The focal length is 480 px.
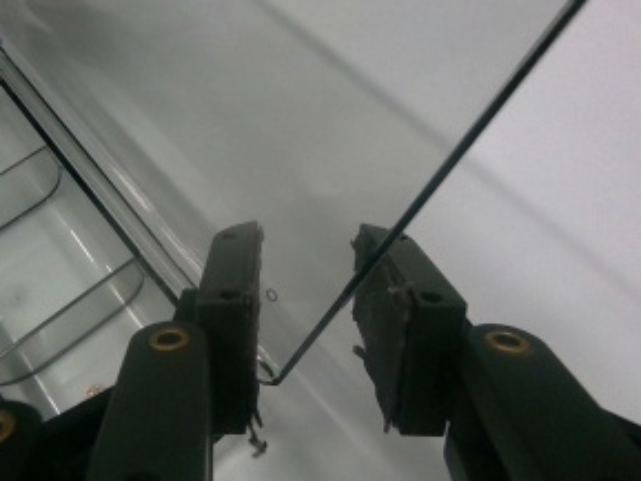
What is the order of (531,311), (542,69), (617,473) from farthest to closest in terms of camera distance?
(542,69) > (531,311) > (617,473)

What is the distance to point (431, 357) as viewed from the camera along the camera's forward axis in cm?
7.9

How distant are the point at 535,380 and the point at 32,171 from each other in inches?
7.33

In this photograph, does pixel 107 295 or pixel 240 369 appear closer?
pixel 240 369

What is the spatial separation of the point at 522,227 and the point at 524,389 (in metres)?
0.144

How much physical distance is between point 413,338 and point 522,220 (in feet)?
0.456

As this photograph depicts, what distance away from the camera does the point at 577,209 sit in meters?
0.204

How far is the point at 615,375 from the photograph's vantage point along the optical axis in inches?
6.91

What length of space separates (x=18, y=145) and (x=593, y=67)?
263 millimetres

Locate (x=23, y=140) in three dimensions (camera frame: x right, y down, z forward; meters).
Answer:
(-0.129, -0.043, 0.194)

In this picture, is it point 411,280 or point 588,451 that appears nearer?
point 588,451

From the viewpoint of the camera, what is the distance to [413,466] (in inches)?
6.11

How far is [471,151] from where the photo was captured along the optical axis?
212mm

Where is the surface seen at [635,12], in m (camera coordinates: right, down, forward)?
(0.155, -0.113, 0.260)

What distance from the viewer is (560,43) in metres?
0.246

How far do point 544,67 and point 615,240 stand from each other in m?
0.090

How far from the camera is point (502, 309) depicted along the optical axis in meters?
0.182

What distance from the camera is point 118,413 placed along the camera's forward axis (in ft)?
0.186

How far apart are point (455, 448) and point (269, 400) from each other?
95mm

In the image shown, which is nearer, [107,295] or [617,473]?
[617,473]

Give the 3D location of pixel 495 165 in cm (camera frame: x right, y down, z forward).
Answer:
(7.2, -3.1, 21.0)

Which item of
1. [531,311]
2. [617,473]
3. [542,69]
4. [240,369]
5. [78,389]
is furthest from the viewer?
[542,69]

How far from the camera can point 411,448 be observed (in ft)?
0.517
